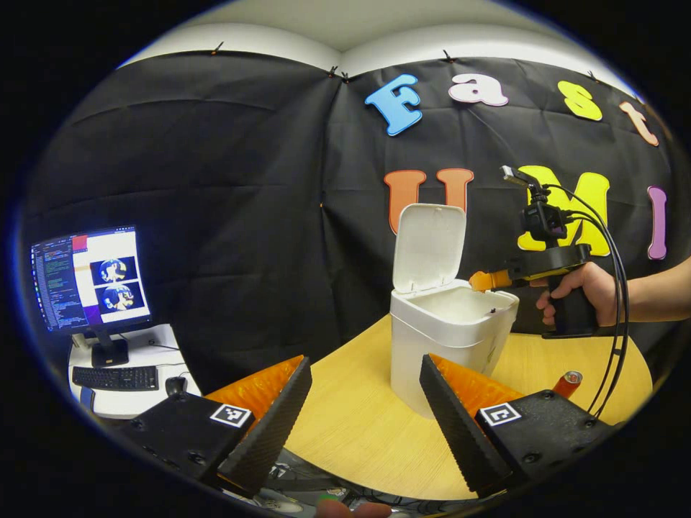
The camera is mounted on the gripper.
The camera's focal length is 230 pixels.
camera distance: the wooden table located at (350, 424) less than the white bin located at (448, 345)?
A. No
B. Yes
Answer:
A
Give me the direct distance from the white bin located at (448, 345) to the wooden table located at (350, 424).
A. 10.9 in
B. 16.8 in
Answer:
A
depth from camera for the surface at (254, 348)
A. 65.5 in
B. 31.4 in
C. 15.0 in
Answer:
B
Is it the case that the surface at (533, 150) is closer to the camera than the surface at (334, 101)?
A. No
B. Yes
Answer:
B
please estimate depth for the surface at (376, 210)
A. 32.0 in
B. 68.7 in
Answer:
A
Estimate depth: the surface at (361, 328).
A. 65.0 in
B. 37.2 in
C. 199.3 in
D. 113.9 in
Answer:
B
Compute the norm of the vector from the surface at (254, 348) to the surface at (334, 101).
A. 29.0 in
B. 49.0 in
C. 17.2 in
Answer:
B
